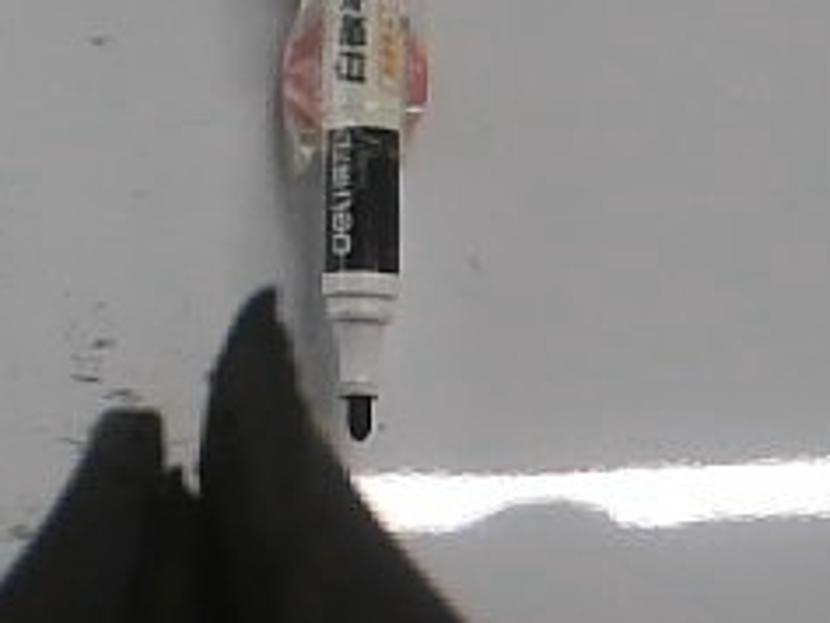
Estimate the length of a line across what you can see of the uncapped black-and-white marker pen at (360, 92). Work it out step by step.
Physical size ≈ 2.8 cm
Edge pixels: (283, 87), (426, 98)
Apparent size = √((426 - 283)² + (98 - 87)²) = 143 px
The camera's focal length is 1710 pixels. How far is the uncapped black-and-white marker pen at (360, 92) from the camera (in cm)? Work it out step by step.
Depth = focal length · physical size / apparent size = 1710 · 2.8 / 143 = 33.5 cm
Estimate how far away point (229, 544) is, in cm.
11.2
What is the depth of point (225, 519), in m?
0.114
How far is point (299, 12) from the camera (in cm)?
35.8
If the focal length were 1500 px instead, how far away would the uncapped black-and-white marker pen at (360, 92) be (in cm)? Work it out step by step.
Depth = focal length · physical size / apparent size = 1500 · 2.8 / 143 = 29.4 cm
